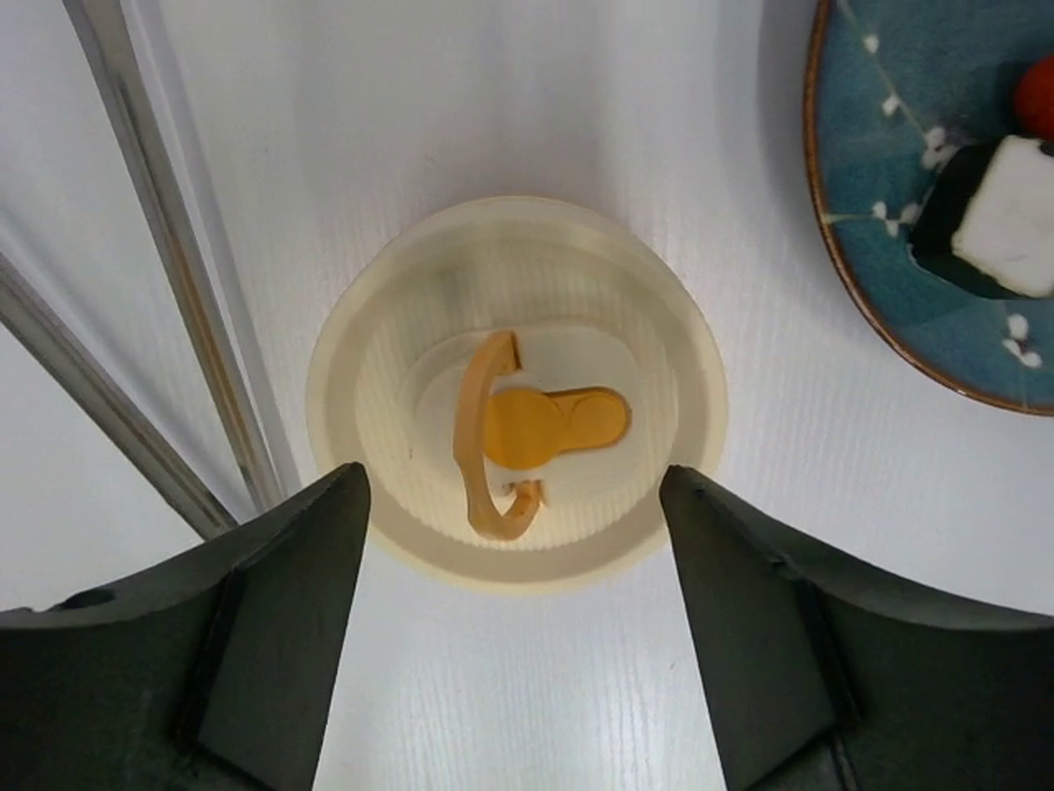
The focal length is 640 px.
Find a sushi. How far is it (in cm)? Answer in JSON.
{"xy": [982, 234], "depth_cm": 18.7}
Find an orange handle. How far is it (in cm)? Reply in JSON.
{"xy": [496, 358], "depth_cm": 16.6}
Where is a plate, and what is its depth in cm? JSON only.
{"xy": [909, 78], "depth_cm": 19.4}
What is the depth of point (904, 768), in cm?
6.4
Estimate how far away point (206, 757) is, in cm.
7.6
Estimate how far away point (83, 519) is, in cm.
26.2
